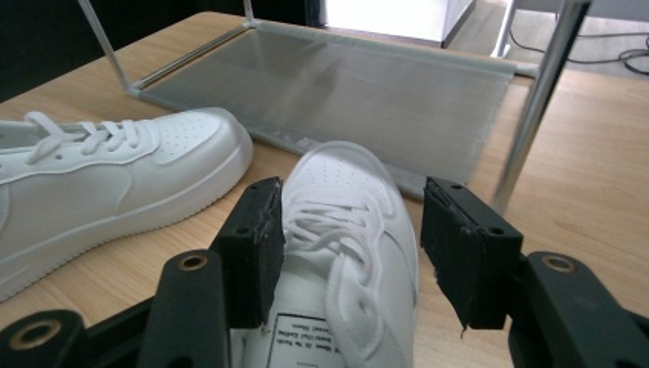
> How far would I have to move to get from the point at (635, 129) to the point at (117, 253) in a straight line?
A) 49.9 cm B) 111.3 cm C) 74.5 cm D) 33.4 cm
A
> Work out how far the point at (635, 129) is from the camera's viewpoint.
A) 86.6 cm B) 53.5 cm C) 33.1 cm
C
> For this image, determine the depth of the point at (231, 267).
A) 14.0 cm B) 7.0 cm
B
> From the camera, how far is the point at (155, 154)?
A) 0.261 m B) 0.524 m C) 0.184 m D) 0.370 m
A
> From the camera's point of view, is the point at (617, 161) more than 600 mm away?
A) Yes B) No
B
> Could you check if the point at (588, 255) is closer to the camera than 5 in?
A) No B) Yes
A
